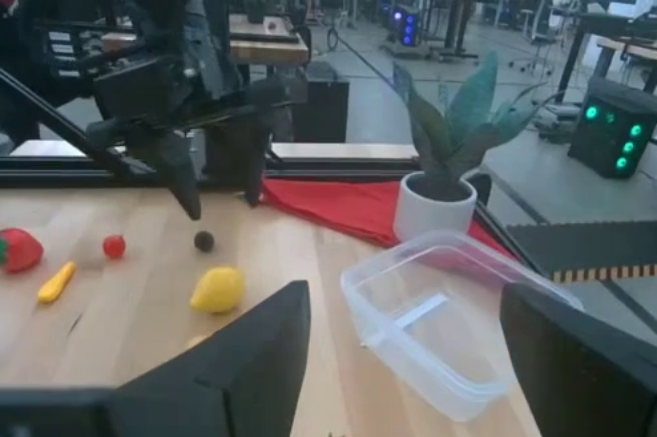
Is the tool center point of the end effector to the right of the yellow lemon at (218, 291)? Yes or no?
yes
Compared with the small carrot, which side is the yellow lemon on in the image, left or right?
right
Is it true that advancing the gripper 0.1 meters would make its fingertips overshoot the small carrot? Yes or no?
no
